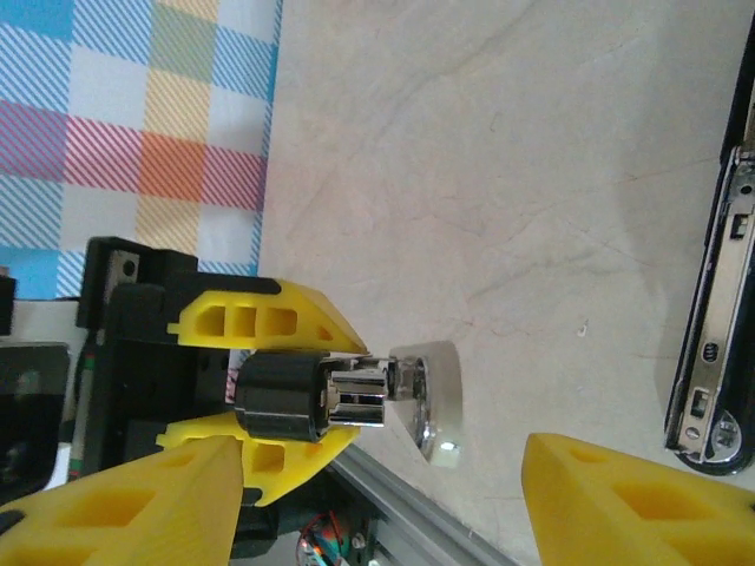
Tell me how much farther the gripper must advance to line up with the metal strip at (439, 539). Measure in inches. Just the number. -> 6.8
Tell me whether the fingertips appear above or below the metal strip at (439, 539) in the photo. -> above
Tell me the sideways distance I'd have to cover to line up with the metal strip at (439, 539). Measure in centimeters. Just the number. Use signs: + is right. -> +5.2
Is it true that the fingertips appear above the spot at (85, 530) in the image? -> yes
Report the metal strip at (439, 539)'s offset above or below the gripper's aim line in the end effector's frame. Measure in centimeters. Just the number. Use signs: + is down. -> +27.3
